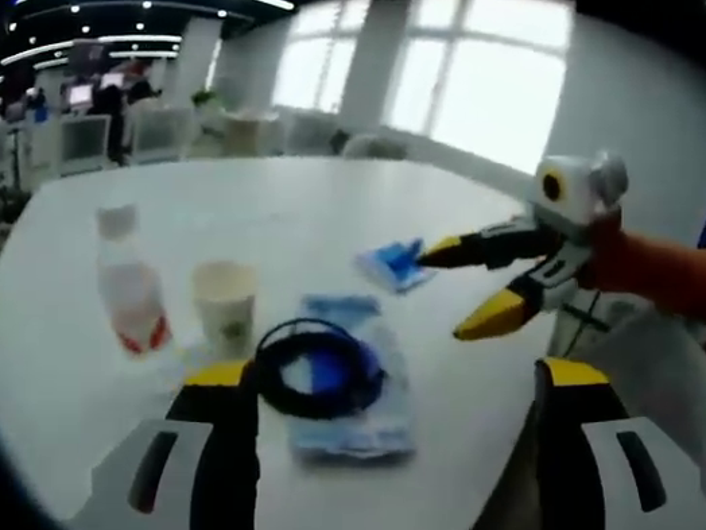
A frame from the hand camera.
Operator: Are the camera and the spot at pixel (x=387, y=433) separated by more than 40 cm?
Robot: no
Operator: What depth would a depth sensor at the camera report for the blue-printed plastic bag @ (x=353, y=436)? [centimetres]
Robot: ~20.8 cm
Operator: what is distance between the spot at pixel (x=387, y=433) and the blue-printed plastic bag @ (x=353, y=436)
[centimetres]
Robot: ~2.9 cm
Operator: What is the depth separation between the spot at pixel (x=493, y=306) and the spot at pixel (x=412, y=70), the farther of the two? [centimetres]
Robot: ~219.7 cm
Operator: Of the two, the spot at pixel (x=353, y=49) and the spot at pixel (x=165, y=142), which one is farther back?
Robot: the spot at pixel (x=353, y=49)
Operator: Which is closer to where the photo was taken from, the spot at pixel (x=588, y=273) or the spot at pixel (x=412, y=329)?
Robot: the spot at pixel (x=588, y=273)
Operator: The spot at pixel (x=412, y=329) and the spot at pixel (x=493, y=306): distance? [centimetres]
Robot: ~20.9 cm
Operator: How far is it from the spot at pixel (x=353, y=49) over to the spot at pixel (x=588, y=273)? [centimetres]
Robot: ~363.3 cm
